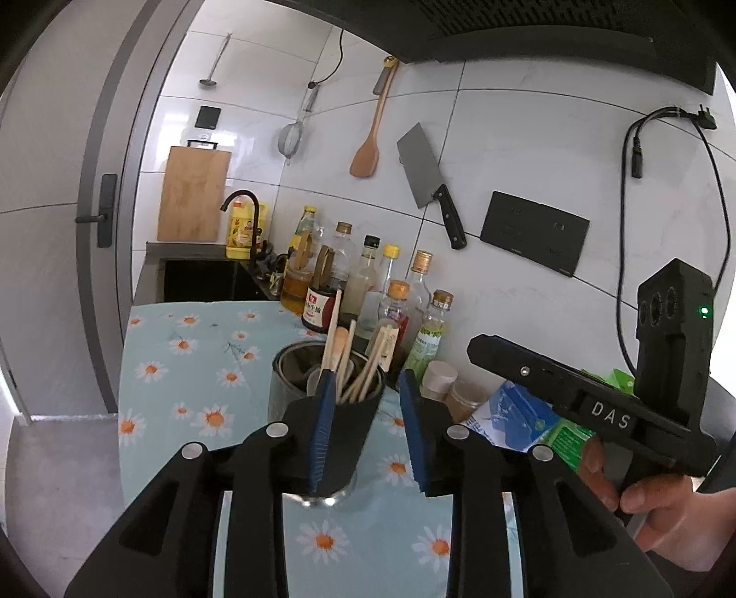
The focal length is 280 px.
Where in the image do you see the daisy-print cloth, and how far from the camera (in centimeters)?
(193, 368), 41.2 centimeters

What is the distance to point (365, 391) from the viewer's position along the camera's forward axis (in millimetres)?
272

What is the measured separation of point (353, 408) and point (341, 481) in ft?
0.412

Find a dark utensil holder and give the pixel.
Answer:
(359, 437)

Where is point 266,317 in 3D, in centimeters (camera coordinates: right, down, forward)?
(-25.6, 2.3, 66.7)

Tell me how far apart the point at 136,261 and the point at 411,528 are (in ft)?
3.938

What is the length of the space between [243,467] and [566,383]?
13.4cm

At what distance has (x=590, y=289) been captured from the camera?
0.314 m

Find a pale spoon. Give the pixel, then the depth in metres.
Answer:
(342, 342), 0.300 metres

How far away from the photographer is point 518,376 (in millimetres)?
137

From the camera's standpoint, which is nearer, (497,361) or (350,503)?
(497,361)

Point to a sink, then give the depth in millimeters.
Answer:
[203,276], 953 millimeters

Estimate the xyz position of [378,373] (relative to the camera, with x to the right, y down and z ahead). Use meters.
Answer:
(0.009, 0.065, 0.274)

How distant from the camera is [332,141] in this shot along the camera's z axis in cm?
77.4

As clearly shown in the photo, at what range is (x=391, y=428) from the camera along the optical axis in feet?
1.389

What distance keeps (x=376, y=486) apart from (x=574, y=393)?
29.7cm

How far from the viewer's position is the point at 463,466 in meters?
0.066

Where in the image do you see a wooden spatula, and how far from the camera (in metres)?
(368,152), 0.637 metres

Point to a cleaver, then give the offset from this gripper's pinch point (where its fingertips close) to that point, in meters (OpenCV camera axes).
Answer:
[423, 170], offset (0.107, -0.308, 0.382)

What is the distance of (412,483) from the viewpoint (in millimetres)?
327

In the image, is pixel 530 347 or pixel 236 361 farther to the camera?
pixel 236 361

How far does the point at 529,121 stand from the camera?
1.137 ft

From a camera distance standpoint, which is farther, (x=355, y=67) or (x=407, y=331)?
(x=355, y=67)
